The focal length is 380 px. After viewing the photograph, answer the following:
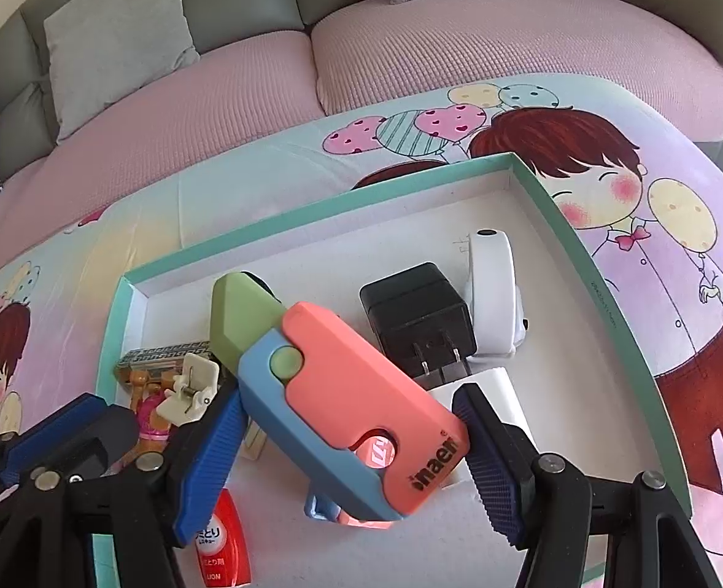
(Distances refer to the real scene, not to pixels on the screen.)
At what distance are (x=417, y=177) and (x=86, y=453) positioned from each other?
22.2cm

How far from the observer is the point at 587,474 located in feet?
0.453

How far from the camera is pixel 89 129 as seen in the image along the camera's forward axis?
59.2 cm

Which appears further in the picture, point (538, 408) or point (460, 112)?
point (460, 112)

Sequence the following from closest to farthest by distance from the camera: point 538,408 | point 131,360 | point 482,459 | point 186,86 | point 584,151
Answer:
point 482,459
point 538,408
point 131,360
point 584,151
point 186,86

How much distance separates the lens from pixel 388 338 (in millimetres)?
153

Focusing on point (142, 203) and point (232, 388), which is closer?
point (232, 388)

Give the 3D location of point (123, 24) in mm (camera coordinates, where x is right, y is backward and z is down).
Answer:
(-517, -547, -592)

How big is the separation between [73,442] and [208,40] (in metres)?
0.896

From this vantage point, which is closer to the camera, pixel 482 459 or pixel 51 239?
pixel 482 459

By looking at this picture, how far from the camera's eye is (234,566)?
0.441ft

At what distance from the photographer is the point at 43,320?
285mm

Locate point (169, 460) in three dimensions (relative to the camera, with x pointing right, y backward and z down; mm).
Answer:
(-45, -75, 40)

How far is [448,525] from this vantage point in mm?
143

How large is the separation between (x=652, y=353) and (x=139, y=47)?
3.088ft

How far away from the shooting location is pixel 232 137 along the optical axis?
16.09 inches

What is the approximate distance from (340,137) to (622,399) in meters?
0.296

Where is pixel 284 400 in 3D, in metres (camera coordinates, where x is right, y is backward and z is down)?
(-0.022, -0.105, 0.031)

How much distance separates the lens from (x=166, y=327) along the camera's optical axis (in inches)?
9.49

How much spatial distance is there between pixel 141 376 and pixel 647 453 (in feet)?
0.850

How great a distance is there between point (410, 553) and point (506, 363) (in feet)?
0.336

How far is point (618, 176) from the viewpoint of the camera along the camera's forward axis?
21.8 cm

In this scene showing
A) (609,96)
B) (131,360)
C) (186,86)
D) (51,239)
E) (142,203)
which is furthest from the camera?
(186,86)
